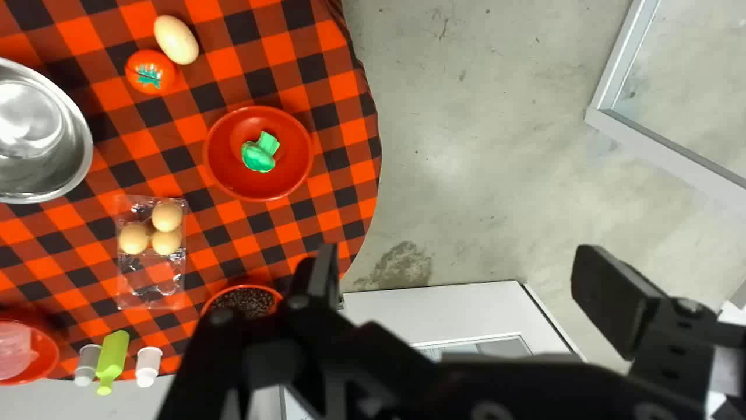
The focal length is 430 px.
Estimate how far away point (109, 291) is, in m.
0.773
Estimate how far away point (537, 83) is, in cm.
135.0
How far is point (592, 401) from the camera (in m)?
0.085
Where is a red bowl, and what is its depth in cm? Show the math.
Position in the image: (252, 185)
Endpoints: (203, 154), (312, 154)
Span in the image = 312 - 203 = 109 px
Physical span ≈ 16.0 cm
Depth = focal length * physical span / span in the image = 430 * 16.0 / 109 = 63.1 cm
